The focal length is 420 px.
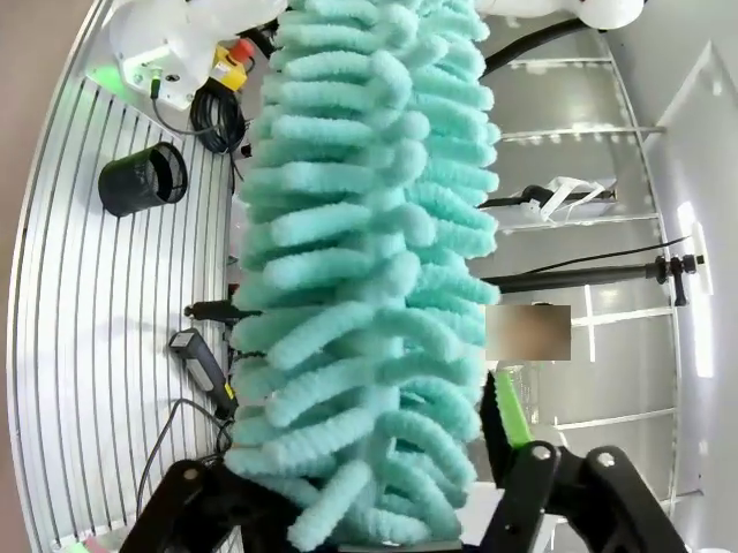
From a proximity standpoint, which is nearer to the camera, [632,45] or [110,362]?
[110,362]

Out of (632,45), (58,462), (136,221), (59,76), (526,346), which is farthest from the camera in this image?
(632,45)

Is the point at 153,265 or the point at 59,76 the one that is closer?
the point at 59,76

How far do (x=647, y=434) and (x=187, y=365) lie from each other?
256.7 centimetres

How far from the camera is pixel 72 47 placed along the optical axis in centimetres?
26.7

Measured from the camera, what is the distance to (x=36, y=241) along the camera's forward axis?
14.40 inches

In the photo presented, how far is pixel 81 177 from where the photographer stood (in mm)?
432

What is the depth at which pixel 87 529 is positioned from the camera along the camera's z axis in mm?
358

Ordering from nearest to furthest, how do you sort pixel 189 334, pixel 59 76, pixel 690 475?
pixel 59 76 < pixel 189 334 < pixel 690 475

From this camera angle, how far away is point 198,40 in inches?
18.67

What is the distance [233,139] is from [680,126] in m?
2.57

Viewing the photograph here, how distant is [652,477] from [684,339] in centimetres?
90.1

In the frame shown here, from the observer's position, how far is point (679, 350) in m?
2.12

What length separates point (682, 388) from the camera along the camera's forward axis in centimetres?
208.7

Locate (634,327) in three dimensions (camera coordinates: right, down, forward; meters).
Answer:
(1.631, 0.276, 2.199)

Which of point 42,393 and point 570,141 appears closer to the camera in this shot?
point 42,393

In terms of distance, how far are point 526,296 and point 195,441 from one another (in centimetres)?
228.3

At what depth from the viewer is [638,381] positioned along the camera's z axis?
6.948 feet

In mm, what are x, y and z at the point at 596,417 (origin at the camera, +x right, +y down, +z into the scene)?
(1357, 805, 2150)

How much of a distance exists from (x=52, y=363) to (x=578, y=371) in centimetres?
251.9

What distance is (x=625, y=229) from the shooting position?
2318mm

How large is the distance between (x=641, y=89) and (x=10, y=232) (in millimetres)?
3232

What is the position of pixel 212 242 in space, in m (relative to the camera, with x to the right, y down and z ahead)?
(-0.286, -0.074, 0.726)
